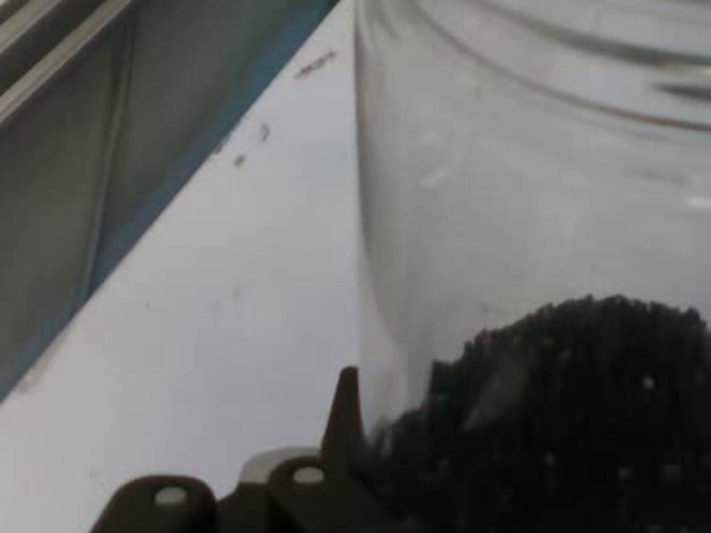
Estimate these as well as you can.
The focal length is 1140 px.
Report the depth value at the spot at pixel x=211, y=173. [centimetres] ~36.3 centimetres
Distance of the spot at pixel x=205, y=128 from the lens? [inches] ~30.7 inches
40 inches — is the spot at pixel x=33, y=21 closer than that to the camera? Yes
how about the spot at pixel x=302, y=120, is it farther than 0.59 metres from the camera No
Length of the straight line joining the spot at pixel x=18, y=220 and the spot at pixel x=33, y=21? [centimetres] ~18.0 centimetres
